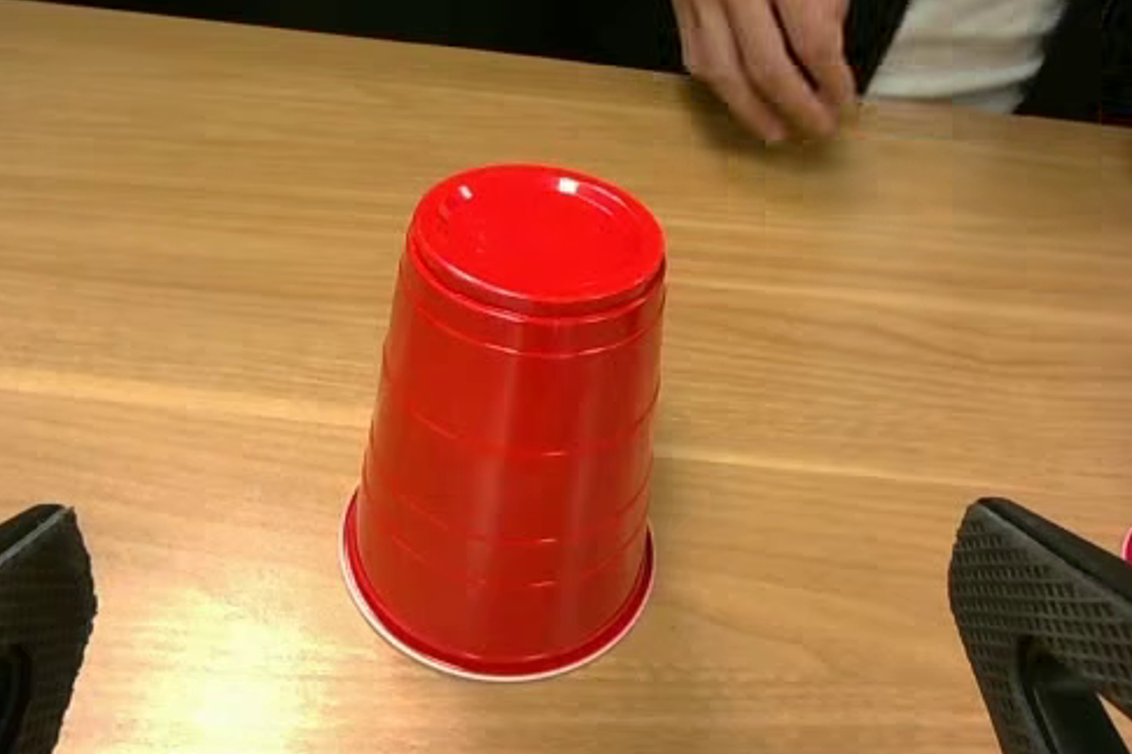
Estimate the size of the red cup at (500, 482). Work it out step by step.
True span ≈ 13.5 cm
Edge pixels: (492, 678), (514, 168)
Apparent span = √((514 − 492)² + (678 − 168)²) = 510 px
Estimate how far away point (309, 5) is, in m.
0.663
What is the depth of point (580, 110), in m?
0.551
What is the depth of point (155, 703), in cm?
22.7
